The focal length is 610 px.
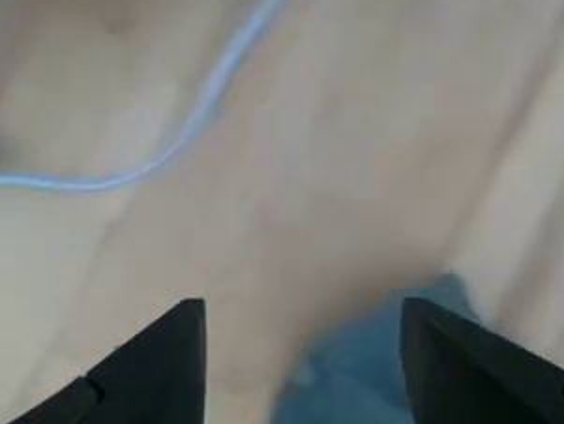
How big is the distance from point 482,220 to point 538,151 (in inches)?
2.17

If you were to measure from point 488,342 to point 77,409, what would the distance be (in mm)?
56

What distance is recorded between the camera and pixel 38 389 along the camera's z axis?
0.366m

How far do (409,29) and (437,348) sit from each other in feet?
1.038

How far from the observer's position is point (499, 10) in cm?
37.7

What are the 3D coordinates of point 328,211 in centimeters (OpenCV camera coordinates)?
(2.8, -0.1, 37.5)

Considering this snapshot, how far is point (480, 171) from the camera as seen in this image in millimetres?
381

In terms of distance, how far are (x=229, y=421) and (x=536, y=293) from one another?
0.208 metres

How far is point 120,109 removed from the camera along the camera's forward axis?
361 mm

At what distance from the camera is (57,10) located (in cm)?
35.5

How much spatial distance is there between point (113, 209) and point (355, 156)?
5.93 inches

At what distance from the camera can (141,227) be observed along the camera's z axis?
36.6 centimetres

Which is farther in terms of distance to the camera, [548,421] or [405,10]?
[405,10]

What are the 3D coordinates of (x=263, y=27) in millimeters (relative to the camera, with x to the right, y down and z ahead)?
(-12, -111, 364)

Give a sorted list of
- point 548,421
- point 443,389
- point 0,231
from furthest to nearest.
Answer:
1. point 0,231
2. point 443,389
3. point 548,421

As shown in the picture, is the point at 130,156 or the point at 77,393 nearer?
the point at 77,393

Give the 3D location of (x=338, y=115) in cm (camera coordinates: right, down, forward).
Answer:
(3.4, -5.9, 37.2)

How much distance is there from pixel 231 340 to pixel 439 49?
0.219m

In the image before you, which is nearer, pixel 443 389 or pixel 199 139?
pixel 443 389

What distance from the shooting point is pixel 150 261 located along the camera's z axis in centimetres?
36.8

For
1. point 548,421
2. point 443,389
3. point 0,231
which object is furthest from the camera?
point 0,231

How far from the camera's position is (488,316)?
0.387 meters

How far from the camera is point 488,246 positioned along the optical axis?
1.261 ft
